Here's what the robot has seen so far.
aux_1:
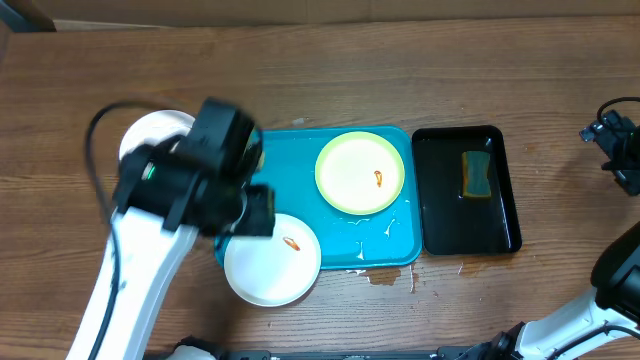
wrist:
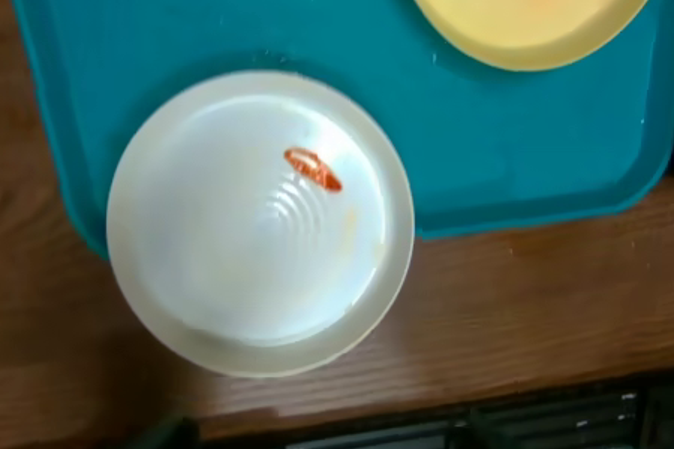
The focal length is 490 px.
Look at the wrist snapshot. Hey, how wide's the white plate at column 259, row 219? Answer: roughly 18.9 cm
